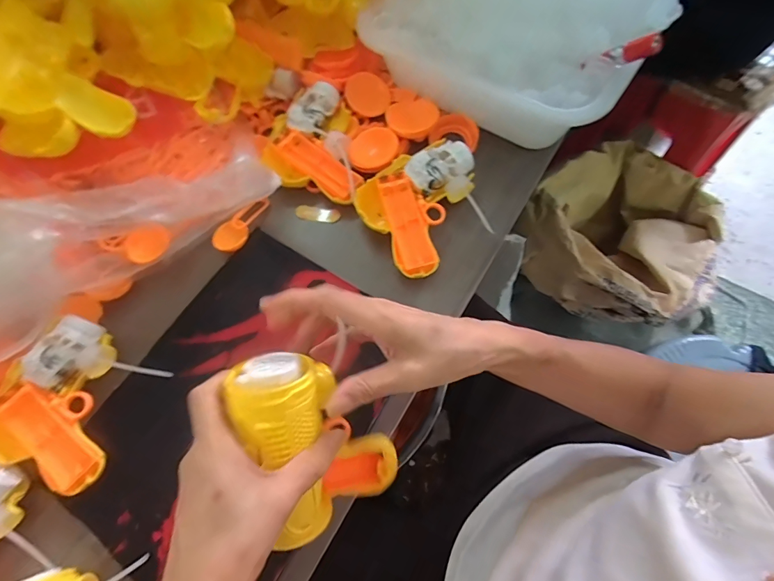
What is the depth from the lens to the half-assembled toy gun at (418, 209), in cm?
42.2
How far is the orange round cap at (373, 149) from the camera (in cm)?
46.0
